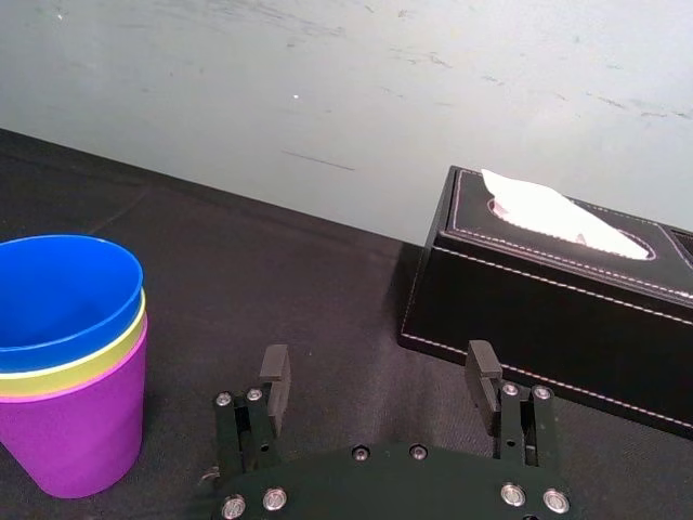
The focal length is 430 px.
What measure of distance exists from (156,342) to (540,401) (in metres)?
0.221

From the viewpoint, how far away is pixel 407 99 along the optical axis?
23.56 inches

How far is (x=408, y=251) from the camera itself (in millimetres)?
412

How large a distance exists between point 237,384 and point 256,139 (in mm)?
525

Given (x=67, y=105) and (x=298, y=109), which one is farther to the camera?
(x=67, y=105)

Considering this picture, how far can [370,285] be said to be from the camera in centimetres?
35.7

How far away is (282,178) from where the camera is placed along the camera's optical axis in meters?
0.714

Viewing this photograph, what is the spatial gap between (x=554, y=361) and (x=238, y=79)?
59.1 cm

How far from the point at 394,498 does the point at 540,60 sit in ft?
1.898

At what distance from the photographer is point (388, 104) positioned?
0.610 meters

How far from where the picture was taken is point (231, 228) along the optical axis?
38.8 centimetres

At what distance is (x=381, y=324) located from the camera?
0.320 metres

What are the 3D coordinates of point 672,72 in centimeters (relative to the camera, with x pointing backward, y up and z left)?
(-50.7, 23.4, -38.6)

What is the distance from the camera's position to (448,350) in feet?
0.967

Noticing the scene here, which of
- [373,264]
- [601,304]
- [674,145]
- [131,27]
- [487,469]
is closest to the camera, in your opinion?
[487,469]

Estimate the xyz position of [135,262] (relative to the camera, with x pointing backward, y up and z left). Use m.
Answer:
(-0.165, 0.002, 0.084)

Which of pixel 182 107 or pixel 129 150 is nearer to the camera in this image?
pixel 182 107

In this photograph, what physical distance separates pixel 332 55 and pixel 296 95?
3.20 inches

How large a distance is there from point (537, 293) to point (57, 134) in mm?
884

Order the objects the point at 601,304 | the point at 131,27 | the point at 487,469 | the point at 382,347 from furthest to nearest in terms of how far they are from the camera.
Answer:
the point at 131,27 → the point at 382,347 → the point at 601,304 → the point at 487,469

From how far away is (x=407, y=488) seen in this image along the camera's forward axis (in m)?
0.114

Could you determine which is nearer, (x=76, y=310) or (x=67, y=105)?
(x=76, y=310)

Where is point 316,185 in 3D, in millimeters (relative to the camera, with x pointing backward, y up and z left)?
(-704, 134, 56)
